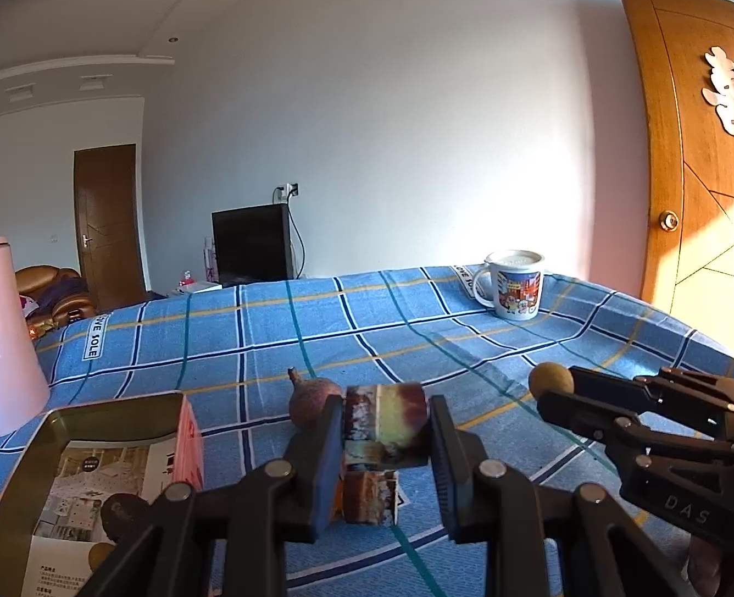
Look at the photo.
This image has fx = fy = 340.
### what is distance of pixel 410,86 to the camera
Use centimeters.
124.1 centimeters

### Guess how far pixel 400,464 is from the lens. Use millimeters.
104 millimeters

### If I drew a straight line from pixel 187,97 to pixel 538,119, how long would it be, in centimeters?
298.1 centimeters

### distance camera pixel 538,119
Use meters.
0.976 meters

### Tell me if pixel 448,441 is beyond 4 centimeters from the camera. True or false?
True

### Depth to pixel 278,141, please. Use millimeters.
1784 millimeters

